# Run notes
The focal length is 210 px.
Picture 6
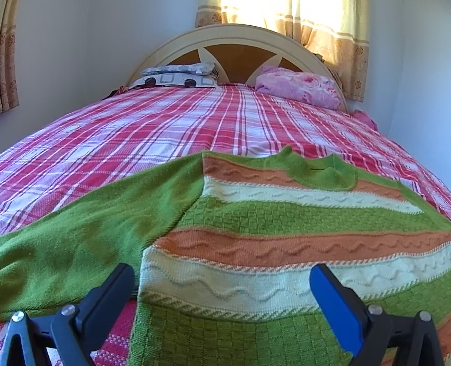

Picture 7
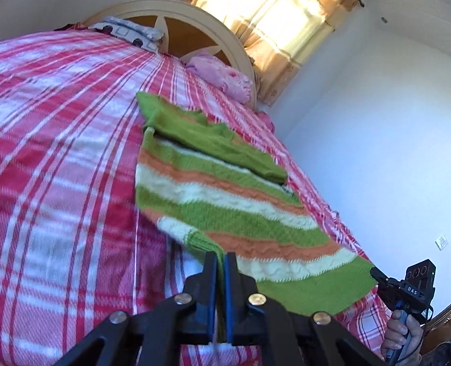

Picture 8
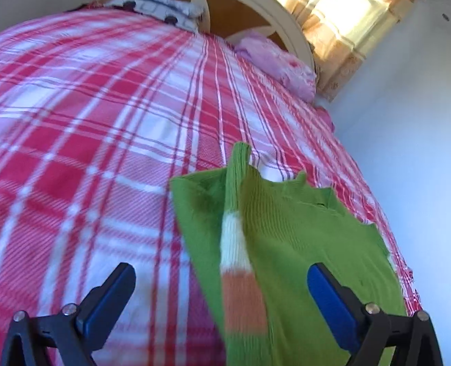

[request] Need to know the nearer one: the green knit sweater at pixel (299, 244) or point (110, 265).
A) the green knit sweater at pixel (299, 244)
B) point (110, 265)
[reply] B
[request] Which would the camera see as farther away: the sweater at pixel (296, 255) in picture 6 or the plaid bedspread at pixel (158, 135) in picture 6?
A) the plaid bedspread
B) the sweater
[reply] A
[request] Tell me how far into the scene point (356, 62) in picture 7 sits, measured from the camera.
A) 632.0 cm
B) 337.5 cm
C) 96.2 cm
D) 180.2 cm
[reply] D
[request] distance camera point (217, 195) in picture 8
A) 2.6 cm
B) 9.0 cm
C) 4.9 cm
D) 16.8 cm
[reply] D
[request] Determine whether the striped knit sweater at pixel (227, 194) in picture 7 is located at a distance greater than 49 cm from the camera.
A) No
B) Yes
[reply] A
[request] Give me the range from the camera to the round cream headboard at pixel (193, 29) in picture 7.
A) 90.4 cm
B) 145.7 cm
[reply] B
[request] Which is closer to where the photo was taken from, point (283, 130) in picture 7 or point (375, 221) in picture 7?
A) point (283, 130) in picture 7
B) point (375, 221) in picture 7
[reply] B
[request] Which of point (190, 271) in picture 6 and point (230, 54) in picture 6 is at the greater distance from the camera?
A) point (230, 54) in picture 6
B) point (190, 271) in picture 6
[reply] A
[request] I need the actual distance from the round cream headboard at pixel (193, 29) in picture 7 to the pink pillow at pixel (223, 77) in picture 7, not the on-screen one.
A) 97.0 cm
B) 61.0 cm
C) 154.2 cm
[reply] B
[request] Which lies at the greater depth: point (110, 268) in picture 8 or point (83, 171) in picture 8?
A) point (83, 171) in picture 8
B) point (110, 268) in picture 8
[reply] A
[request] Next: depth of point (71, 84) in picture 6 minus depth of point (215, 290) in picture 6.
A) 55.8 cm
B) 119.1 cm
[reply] B
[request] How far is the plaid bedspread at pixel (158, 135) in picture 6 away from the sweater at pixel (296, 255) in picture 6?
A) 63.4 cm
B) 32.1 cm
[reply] B
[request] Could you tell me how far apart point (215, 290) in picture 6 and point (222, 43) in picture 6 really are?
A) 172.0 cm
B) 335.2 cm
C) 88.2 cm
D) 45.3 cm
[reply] A
